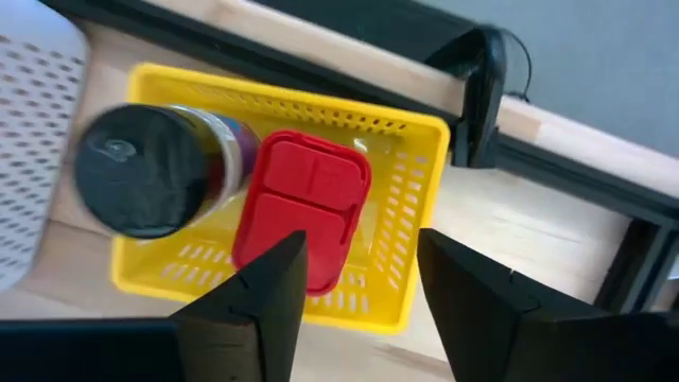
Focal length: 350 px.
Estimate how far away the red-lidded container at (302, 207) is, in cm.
14.1
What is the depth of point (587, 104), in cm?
102.2
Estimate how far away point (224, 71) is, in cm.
21.0
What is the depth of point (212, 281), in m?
0.19
